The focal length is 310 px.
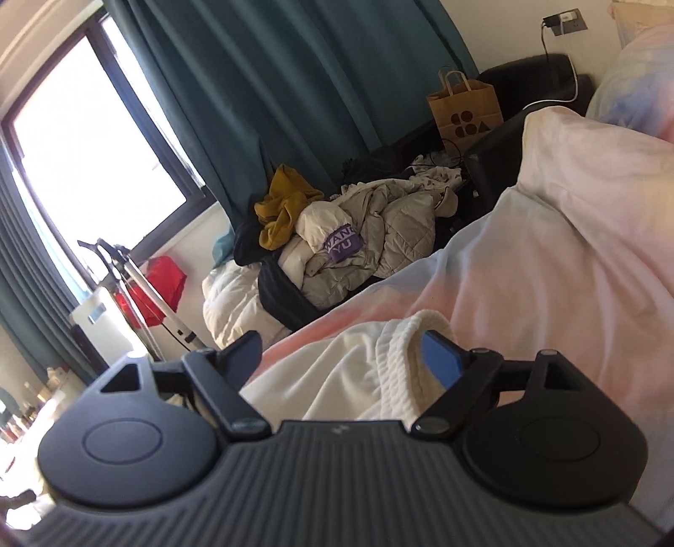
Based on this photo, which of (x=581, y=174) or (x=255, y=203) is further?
(x=255, y=203)

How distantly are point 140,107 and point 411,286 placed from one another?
1621mm

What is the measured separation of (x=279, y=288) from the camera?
0.898 metres

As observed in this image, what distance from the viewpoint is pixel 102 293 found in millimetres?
874

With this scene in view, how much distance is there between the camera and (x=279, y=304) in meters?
0.885

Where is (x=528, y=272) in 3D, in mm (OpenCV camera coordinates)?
(194, 11, 287)

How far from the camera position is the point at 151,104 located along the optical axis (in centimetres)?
121.9

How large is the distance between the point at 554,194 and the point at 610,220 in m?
0.119

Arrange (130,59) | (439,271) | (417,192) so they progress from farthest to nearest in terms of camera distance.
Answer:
(130,59)
(417,192)
(439,271)

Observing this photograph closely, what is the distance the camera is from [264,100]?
1180mm

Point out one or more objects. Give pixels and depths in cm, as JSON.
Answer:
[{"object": "teal curtain", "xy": [295, 84], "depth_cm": 119.1}]

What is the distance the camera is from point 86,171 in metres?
1.233

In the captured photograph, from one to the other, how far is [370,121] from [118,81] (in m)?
1.362

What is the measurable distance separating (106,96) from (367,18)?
4.646 ft

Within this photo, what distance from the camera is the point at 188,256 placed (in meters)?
1.367

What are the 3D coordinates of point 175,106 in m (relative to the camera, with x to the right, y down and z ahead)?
(-0.680, -0.631, 1.025)

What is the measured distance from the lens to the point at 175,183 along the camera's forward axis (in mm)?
1381
